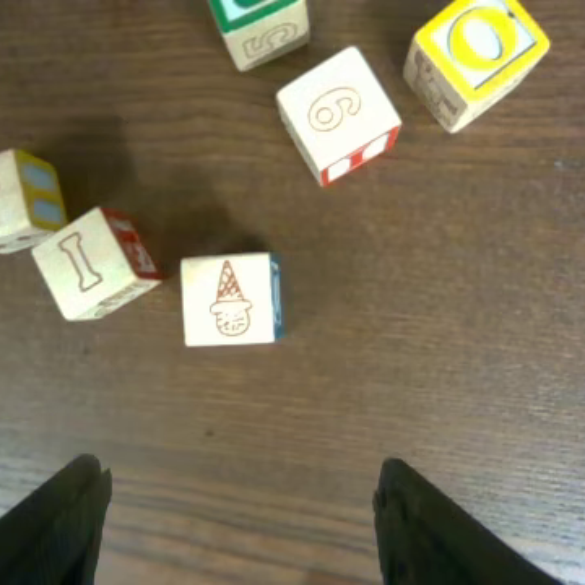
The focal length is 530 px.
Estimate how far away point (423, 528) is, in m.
0.071
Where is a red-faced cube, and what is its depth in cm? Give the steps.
Position in the image: (342, 119)
Opposite edges: (294, 142), (382, 90)
Span in the image = √((382 - 294)² + (142 - 90)²) = 102 px
Real span ≈ 3.1 cm
Distance = focal length · real span / span in the image = 530 · 3.1 / 102 = 16.1 cm
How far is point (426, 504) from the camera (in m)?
0.074
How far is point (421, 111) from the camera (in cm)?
18.9
